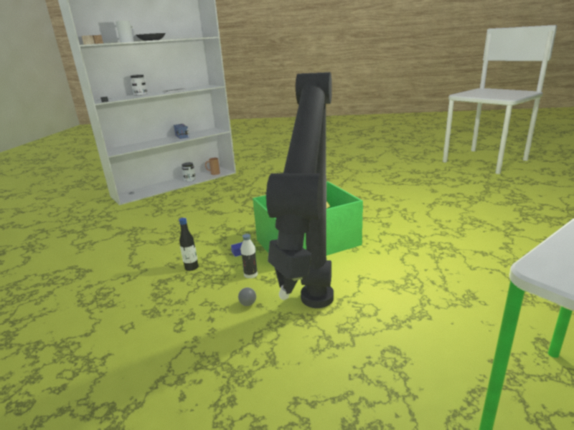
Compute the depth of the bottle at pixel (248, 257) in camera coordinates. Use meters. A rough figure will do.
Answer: Around 1.6 metres.
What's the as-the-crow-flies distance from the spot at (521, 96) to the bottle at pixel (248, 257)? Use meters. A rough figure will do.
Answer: It's about 2.0 metres.
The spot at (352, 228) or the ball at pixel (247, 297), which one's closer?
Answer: The ball at pixel (247, 297) is closer to the camera.
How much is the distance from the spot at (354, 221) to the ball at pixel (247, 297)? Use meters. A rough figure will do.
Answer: Best guess: 0.6 metres.
